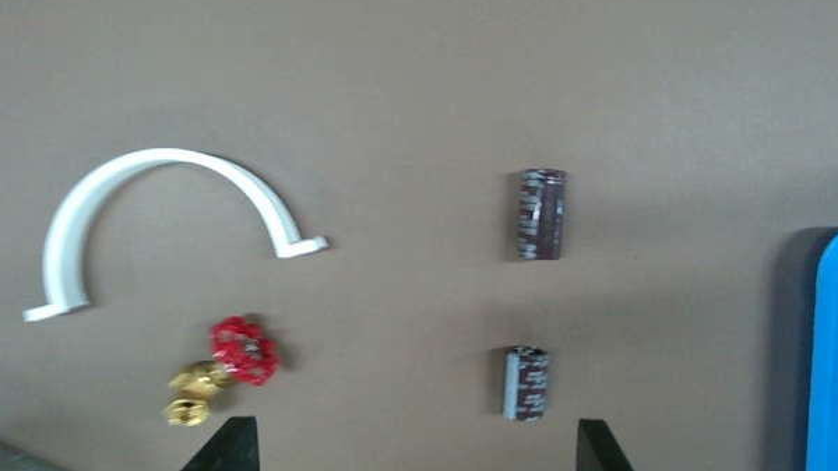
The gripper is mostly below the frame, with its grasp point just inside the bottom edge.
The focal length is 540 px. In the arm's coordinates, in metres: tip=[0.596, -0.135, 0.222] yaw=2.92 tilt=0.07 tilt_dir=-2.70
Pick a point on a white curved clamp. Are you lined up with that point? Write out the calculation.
White curved clamp: pixel (73, 220)
Going straight down, the gripper lands at: (419, 316)
Gap right in the picture ~ -0.232 m
Gap up in the picture ~ 0.075 m
Picture right, in the arm's axes = (cos(yaw), sin(yaw)) = (cos(2.92), sin(2.92)) = (-0.976, 0.220)
Picture up, in the arm's axes = (-sin(yaw), cos(yaw)) = (-0.220, -0.976)
Move = gap right * picture right + gap up * picture up = -0.232 * (-0.976, 0.220) + 0.075 * (-0.220, -0.976) = (0.210, -0.124) m
Target = tip + move = (0.596, -0.135) + (0.210, -0.124) = (0.806, -0.259) m
Distance to move = sqrt(0.210**2 + (-0.124)**2) = 0.244 m
Lined up (within 0.02 m)? 0.244 >= 0.02, so no
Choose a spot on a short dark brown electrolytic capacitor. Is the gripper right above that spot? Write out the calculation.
Short dark brown electrolytic capacitor: pixel (541, 208)
Going straight down, the gripper lands at: (419, 316)
Gap right in the picture ~ 0.082 m
Gap up in the picture ~ 0.076 m
Picture right, in the arm's axes = (cos(yaw), sin(yaw)) = (cos(2.92), sin(2.92)) = (-0.976, 0.220)
Picture up, in the arm's axes = (-sin(yaw), cos(yaw)) = (-0.220, -0.976)
Move = gap right * picture right + gap up * picture up = 0.082 * (-0.976, 0.220) + 0.076 * (-0.220, -0.976) = (-0.097, -0.056) m
Target = tip + move = (0.596, -0.135) + (-0.097, -0.056) = (0.499, -0.191) m
Distance to move = sqrt((-0.097)**2 + (-0.056)**2) = 0.112 m
Lined up (within 0.02 m)? 0.112 >= 0.02, so no
